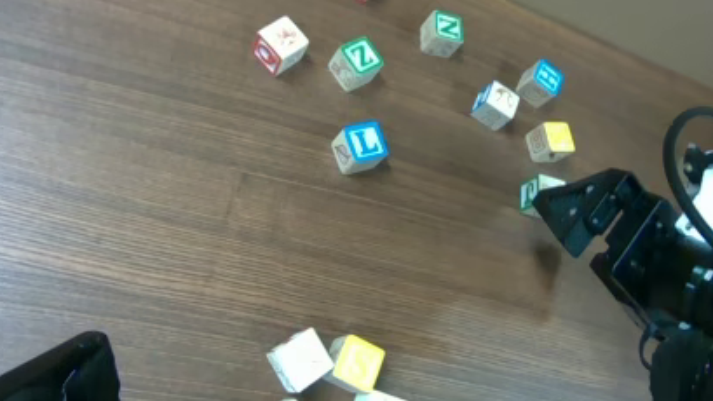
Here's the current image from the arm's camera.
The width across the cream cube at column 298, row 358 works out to 3 centimeters.
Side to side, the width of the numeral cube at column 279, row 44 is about 4 centimeters.
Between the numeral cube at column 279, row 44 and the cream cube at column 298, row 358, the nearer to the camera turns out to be the cream cube.
